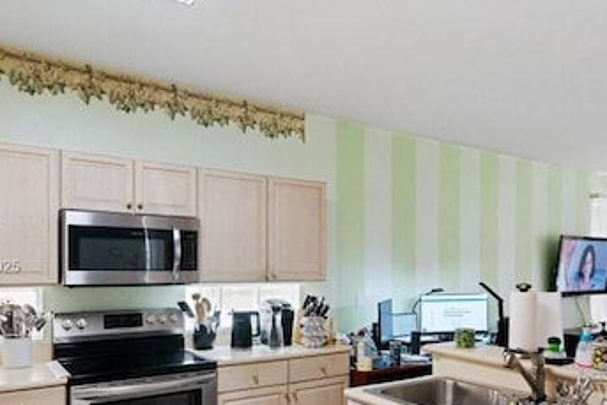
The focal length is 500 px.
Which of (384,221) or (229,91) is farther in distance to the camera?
(384,221)

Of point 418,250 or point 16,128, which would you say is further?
point 418,250

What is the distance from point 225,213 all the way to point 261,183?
0.32m

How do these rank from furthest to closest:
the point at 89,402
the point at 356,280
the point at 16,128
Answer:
the point at 356,280 → the point at 16,128 → the point at 89,402

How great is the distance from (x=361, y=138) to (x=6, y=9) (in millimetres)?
2465

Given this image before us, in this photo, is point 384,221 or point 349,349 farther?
point 384,221

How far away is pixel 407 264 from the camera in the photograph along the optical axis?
14.1 ft

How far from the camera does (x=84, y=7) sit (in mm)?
2511

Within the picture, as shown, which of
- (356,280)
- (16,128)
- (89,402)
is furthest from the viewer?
(356,280)

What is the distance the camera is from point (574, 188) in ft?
18.3

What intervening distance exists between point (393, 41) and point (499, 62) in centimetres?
66

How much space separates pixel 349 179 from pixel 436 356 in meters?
1.95

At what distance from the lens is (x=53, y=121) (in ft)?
10.3

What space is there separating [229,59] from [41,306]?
175cm

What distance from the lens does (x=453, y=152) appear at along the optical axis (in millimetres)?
4716

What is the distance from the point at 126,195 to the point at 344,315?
72.4 inches

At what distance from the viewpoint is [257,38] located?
106 inches

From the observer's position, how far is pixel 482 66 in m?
2.88

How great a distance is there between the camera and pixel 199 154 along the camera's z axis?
140 inches

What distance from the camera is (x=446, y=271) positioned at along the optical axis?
4519mm

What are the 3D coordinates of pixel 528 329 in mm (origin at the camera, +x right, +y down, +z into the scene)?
(900, 508, 1874)

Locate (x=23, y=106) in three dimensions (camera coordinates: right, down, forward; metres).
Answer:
(-1.51, -0.50, 3.07)

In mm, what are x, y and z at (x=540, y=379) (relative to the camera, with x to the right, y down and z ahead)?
(888, 660, 1726)
